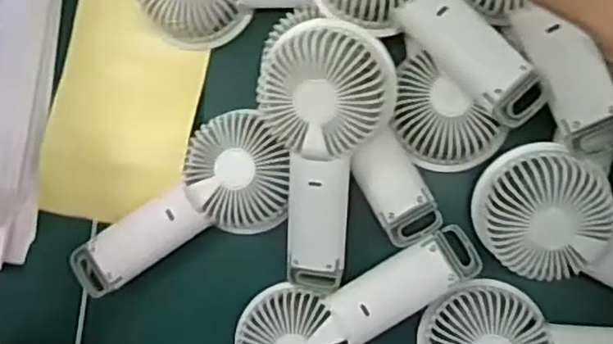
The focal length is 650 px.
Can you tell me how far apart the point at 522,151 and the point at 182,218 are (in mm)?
237

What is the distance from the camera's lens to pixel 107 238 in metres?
0.47

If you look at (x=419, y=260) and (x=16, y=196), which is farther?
(x=16, y=196)

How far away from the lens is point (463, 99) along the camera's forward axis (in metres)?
0.43

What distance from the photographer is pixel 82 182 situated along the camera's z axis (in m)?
0.51

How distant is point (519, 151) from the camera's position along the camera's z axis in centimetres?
43.2

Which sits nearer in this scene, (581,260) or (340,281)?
(581,260)

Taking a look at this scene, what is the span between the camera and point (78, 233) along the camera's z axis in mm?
508

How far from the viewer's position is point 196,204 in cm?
45.6

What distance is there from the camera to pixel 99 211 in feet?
1.68

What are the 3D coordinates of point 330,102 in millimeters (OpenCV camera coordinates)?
(15, -43, 403)

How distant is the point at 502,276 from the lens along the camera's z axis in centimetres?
45.3

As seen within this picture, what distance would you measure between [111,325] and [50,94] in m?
0.18

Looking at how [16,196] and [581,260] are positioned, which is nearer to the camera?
[581,260]

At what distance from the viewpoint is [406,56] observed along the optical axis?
0.46m

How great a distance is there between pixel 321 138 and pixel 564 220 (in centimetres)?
16.4

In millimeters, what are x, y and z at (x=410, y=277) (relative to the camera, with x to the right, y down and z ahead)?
(71, 72, 445)

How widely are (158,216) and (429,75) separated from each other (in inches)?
8.41

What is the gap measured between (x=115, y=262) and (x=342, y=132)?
0.636 feet

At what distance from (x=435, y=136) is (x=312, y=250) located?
0.377 feet

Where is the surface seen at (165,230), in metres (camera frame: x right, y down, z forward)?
(-0.101, 0.042, 0.466)
